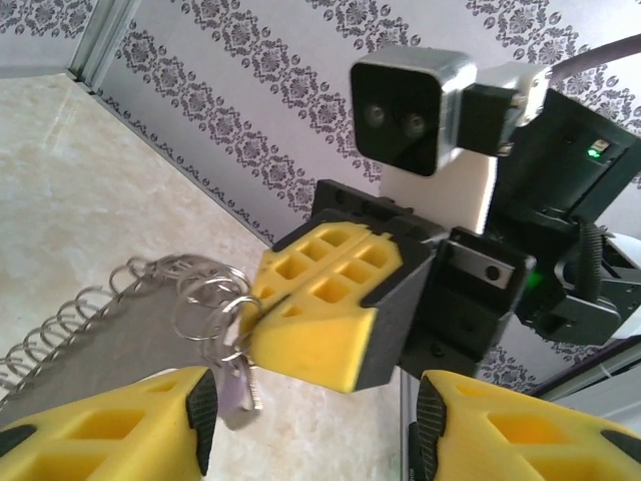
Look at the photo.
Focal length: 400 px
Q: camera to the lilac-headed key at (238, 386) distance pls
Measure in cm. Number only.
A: 12.4
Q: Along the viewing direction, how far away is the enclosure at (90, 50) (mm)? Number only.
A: 633
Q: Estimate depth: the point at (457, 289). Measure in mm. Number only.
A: 164
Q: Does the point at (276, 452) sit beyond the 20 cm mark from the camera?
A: yep
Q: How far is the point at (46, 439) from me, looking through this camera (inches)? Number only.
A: 2.4
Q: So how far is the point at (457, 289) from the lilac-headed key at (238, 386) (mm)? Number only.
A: 96
